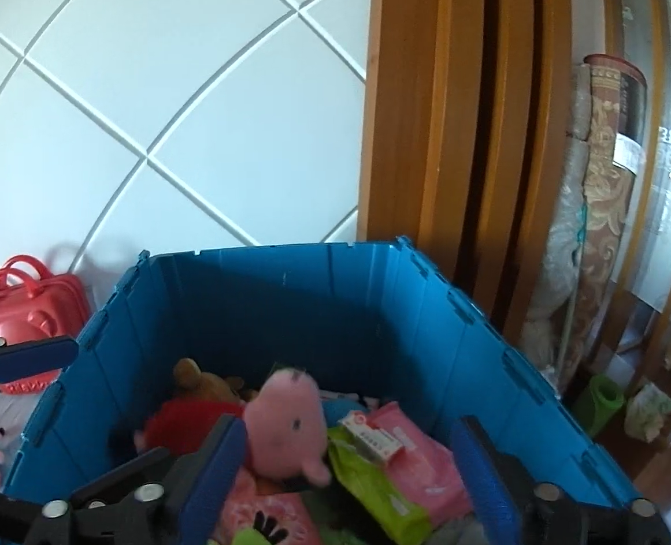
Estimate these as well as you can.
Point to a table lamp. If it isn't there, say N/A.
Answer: N/A
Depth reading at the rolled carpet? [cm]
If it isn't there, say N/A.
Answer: 76.6 centimeters.
